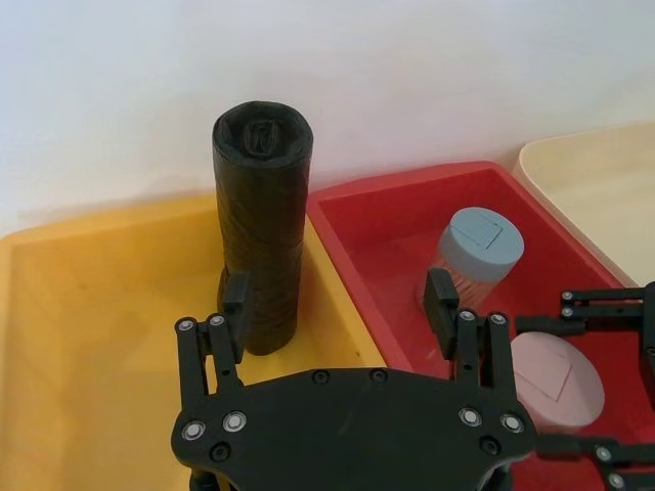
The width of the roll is 4 centimetres.
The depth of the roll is 19 centimetres.
